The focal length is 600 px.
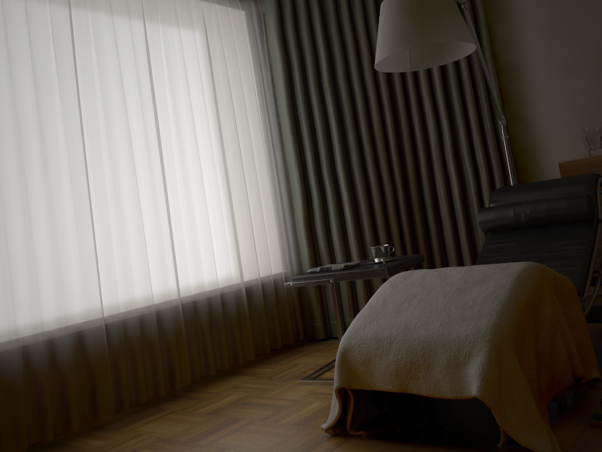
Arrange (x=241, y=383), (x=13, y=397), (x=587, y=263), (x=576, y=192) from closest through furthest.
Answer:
(x=13, y=397) → (x=587, y=263) → (x=576, y=192) → (x=241, y=383)

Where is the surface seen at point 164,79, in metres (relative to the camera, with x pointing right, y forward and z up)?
(-0.76, 3.30, 0.81)

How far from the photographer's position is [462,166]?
160 inches

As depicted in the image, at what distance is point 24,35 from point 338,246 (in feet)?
7.10

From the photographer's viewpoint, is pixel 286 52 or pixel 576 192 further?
pixel 286 52

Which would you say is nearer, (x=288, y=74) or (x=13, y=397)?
(x=13, y=397)

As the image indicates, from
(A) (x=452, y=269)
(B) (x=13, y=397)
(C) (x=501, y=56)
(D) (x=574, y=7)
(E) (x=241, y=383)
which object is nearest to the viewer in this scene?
(A) (x=452, y=269)

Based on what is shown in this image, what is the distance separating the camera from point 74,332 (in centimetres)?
280

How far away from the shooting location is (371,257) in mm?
3931

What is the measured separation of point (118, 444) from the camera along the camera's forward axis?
2571mm

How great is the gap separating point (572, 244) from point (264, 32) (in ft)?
7.70

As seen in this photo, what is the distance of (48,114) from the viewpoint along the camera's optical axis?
2.79m

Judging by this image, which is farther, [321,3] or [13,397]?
[321,3]

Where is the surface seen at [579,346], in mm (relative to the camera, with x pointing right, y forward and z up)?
(1054, 2315, -453)

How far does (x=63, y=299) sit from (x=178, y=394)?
33.2 inches

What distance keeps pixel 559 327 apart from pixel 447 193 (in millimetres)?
2007

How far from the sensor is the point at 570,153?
400 cm

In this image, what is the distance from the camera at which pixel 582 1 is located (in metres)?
3.83

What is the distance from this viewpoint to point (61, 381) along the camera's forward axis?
272 cm

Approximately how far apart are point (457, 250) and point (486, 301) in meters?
2.11

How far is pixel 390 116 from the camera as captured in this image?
3.99 meters

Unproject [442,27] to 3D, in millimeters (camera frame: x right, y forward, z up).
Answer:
(581, 2406, 810)

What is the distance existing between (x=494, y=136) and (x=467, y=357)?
2513mm
